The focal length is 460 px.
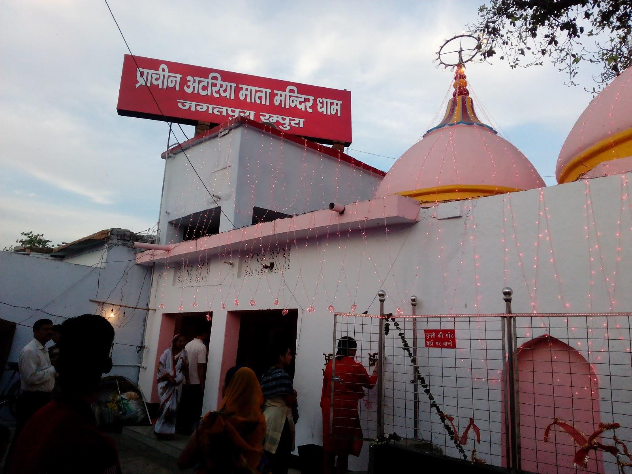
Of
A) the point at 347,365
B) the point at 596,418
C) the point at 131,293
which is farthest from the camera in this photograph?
the point at 131,293

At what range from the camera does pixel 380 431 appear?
14.3ft

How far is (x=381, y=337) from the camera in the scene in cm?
447

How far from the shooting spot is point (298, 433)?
21.2ft

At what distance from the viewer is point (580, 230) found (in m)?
4.51

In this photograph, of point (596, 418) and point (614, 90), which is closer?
point (596, 418)

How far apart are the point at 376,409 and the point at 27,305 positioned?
7309 millimetres

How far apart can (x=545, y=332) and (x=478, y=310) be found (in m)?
0.71

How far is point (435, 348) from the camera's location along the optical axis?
5203 mm

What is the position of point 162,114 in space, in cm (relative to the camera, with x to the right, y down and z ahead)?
(-397, -316, 1183)

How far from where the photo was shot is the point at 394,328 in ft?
18.0

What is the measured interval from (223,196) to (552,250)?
256 inches

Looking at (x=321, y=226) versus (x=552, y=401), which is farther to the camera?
(x=321, y=226)

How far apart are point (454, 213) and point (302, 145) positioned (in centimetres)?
582

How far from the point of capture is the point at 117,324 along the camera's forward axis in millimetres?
9992

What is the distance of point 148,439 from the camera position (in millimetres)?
7555

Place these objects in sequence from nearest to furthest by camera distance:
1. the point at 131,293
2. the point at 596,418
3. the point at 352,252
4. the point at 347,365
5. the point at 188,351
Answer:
the point at 596,418 < the point at 347,365 < the point at 352,252 < the point at 188,351 < the point at 131,293

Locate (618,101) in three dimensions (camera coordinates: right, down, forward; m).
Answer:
(3.65, -1.63, 5.51)

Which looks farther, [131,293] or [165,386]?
[131,293]

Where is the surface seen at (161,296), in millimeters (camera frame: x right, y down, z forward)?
(-3453, 1331, 10242)

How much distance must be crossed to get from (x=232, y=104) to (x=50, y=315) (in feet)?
23.4

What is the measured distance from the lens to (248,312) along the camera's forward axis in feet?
27.6

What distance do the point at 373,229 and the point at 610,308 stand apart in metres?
2.87
